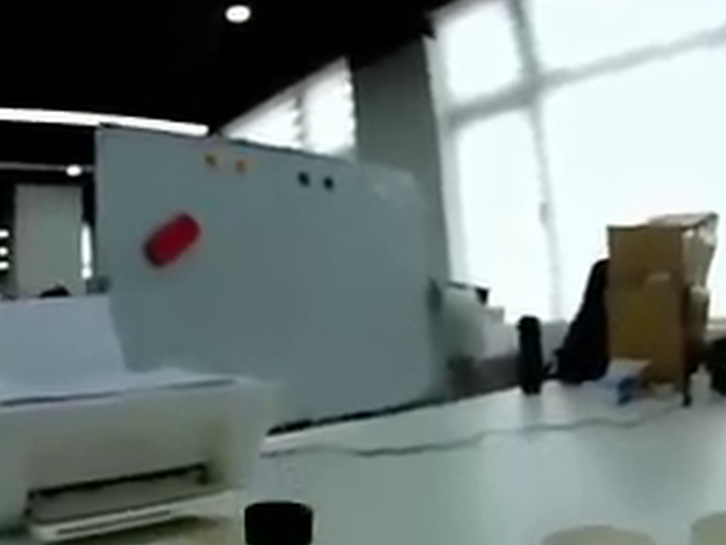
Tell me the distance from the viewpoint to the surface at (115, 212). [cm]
99.6 cm
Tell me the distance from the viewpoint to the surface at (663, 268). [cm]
144.1 cm
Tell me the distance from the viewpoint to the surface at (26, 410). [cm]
52.4 cm
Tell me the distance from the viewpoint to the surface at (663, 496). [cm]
59.3 cm
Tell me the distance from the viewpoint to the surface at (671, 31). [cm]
214.6 cm
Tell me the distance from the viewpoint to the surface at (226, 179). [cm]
117.2 cm
